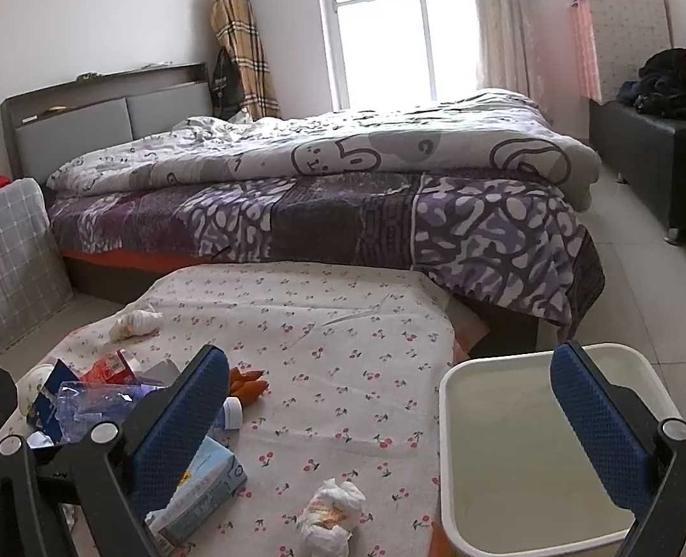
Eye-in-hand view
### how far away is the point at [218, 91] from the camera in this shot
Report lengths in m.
2.391 metres

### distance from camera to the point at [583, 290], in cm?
56.4 centimetres

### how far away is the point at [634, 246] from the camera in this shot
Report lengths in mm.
1004 millimetres

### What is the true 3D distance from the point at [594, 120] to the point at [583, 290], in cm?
190.3 centimetres

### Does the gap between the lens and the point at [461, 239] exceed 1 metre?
no

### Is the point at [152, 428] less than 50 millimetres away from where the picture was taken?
no

